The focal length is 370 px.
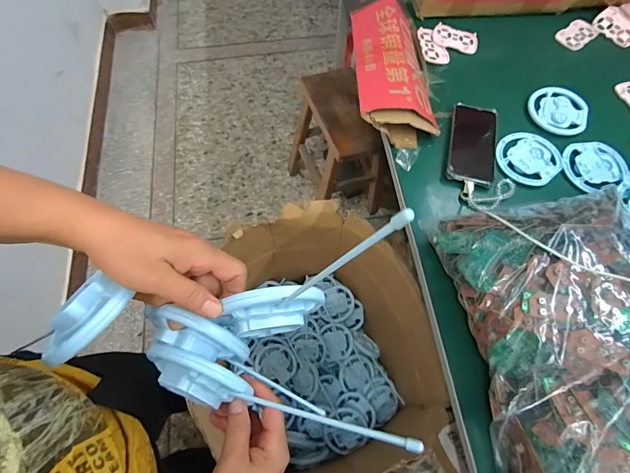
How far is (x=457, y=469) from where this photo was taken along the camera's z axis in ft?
3.328

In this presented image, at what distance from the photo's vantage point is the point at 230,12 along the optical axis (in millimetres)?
1923

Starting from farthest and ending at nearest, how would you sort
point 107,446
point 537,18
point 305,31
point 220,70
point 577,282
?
point 305,31
point 220,70
point 537,18
point 577,282
point 107,446

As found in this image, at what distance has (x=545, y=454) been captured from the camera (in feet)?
1.317

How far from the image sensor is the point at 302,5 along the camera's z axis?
201.0cm

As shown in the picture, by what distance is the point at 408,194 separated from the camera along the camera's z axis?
24.13 inches

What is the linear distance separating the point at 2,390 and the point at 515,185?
26.59 inches

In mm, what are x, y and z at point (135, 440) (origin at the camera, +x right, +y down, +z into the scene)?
(-176, 200, 367)

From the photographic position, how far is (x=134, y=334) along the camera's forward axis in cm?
122.4

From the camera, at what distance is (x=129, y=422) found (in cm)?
37.6

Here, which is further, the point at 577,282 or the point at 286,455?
the point at 577,282

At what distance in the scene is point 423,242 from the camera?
579 mm

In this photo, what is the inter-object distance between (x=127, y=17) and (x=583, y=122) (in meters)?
1.891

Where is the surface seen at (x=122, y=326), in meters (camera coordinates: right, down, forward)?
(-0.634, 0.297, 1.230)

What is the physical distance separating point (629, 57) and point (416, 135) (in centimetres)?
52.2

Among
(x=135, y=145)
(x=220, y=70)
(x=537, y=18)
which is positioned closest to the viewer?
(x=537, y=18)

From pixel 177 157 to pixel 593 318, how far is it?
1457 mm

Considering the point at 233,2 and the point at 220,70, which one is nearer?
the point at 220,70

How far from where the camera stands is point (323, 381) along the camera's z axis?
1.011m

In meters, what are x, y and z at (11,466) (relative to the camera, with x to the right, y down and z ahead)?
(-0.165, 0.125, 0.204)

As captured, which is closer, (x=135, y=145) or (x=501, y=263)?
(x=501, y=263)

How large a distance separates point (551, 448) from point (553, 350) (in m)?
0.100

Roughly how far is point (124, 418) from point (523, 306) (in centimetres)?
44.9
